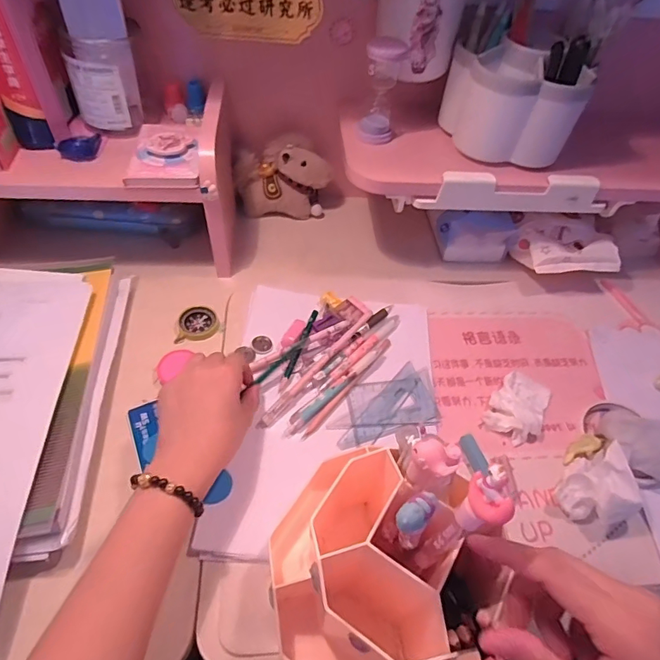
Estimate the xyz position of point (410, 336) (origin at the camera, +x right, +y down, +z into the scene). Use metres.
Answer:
(0.094, 0.007, 0.524)

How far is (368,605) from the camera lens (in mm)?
344

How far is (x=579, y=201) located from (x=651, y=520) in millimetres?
337

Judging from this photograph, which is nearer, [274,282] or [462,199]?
[462,199]

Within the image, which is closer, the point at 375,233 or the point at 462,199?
the point at 462,199

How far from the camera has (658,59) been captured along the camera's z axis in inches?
25.39

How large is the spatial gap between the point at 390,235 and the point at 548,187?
215 mm

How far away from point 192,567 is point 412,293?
0.385m

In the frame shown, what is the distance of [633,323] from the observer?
0.570 meters

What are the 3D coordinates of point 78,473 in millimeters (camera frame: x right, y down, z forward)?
(-210, 120, 374)

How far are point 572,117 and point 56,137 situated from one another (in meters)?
0.539

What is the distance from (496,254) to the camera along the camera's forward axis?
613 millimetres

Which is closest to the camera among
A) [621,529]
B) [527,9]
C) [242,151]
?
[621,529]

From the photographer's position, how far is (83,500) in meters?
0.378

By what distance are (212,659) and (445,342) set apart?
1.226ft

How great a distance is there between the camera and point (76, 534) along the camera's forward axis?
0.369 meters

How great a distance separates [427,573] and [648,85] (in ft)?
2.535

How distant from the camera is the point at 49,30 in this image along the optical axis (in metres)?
0.455

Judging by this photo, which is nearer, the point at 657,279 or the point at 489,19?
the point at 489,19

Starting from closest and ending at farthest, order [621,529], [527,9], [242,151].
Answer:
[621,529] → [527,9] → [242,151]

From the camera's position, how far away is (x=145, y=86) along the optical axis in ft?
1.711

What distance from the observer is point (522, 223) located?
0.596 metres

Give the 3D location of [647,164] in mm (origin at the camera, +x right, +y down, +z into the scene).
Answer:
(472, -246, 665)
